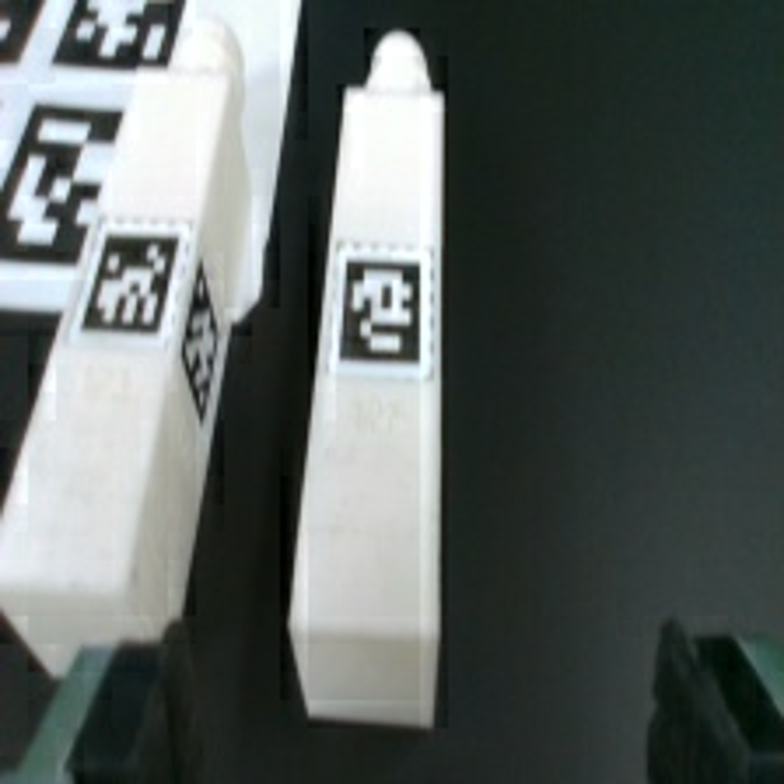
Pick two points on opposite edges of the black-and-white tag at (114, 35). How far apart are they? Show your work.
Physical size: about 4.6 cm
Edges: (64, 35), (173, 35)
Size in the image = 173 - 64 = 109 px
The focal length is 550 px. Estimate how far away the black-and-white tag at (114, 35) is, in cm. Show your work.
Depth = focal length * physical size / size in the image = 550 * 4.6 / 109 = 23.2 cm
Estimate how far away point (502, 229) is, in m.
0.195
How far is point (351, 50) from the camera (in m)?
0.231
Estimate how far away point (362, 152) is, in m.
0.160
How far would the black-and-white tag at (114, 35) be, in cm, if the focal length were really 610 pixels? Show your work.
Depth = focal length * physical size / size in the image = 610 * 4.6 / 109 = 25.7 cm
